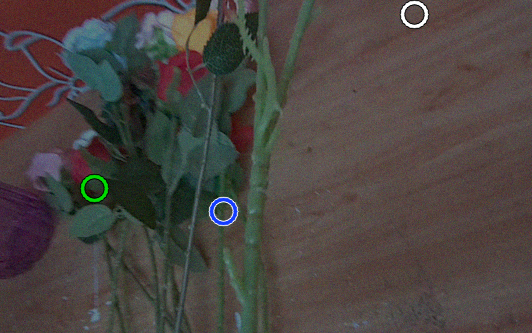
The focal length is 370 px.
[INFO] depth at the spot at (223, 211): 34.6 centimeters
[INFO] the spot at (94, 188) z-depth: 38.4 centimeters
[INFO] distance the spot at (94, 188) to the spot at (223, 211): 14.8 centimeters
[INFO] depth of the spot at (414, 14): 37.5 centimeters
